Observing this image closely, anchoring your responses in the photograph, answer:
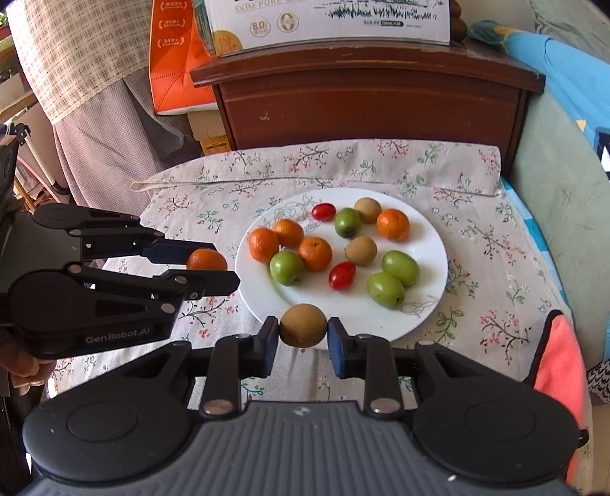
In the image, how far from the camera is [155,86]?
1.420 feet

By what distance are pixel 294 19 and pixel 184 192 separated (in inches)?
12.05

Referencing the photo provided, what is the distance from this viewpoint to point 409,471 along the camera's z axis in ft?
0.121

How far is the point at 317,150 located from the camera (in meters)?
0.363

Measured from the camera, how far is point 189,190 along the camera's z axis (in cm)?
40.6

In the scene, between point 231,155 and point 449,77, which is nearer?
point 449,77

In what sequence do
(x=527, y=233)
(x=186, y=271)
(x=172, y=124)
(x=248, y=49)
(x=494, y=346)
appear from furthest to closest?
1. (x=172, y=124)
2. (x=248, y=49)
3. (x=527, y=233)
4. (x=494, y=346)
5. (x=186, y=271)

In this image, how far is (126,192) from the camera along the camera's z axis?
0.554 metres

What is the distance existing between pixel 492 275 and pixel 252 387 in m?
0.250

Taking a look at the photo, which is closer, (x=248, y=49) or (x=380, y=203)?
(x=380, y=203)

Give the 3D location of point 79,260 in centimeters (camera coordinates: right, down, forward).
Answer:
(-11.5, 0.2, 11.3)

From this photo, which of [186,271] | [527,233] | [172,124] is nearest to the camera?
[186,271]

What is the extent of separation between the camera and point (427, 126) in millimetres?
331

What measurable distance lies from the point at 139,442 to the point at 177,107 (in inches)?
22.41

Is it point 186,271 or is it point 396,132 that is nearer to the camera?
point 186,271

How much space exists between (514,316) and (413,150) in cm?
24.0

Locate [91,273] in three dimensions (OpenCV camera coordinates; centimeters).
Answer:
(-10.2, 0.8, 11.0)

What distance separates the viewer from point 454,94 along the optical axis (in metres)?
0.284

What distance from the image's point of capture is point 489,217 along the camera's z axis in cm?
29.5

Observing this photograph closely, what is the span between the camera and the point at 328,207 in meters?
0.302

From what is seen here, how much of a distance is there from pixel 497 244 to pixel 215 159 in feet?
1.326

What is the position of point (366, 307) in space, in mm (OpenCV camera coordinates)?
(55, 42, 233)

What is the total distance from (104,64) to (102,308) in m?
0.559
